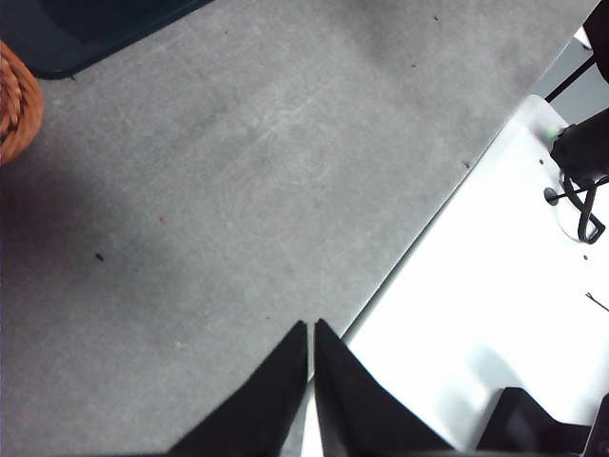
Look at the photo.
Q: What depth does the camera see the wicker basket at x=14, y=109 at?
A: I'd estimate 212 mm.
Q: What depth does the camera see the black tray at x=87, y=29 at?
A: I'd estimate 299 mm.
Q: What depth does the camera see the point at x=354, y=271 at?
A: I'd estimate 333 mm.
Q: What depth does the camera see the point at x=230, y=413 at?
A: I'd estimate 76 mm.
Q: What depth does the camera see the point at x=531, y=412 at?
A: I'd estimate 351 mm.
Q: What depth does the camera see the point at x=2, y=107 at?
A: I'd estimate 211 mm.
